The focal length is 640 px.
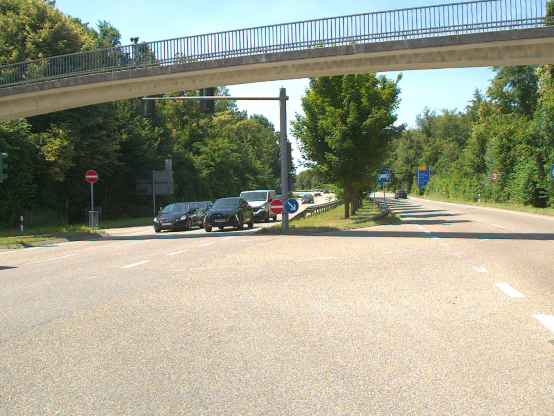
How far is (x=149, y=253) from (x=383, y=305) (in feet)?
38.4

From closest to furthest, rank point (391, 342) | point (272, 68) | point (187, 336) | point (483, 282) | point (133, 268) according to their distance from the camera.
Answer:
point (391, 342)
point (187, 336)
point (483, 282)
point (133, 268)
point (272, 68)

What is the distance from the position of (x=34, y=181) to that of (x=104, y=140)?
6.03m

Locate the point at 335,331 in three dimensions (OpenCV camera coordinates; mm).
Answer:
(677, 1354, 7387)

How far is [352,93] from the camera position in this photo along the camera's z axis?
3325cm

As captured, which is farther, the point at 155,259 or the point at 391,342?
the point at 155,259

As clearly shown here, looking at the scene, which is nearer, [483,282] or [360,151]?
[483,282]

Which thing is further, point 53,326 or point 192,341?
point 53,326

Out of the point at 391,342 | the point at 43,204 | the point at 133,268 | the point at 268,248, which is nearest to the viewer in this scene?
the point at 391,342

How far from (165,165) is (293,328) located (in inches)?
2036

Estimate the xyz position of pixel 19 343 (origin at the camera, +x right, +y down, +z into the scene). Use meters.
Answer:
(-2.75, 1.38, 7.12)

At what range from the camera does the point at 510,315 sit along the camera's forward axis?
26.3 feet

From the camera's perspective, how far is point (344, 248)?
1816cm

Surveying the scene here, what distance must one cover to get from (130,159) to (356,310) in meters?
49.7

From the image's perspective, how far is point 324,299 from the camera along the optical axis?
30.9 feet

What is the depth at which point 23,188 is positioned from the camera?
1611 inches

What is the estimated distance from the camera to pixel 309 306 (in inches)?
350

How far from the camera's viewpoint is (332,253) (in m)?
16.6

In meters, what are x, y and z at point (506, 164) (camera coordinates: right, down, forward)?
(20.17, -3.63, 55.15)

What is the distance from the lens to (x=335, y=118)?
104ft

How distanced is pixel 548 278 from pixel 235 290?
5.56 m

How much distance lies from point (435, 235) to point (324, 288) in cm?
1347

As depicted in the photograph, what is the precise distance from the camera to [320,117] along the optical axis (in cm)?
3338
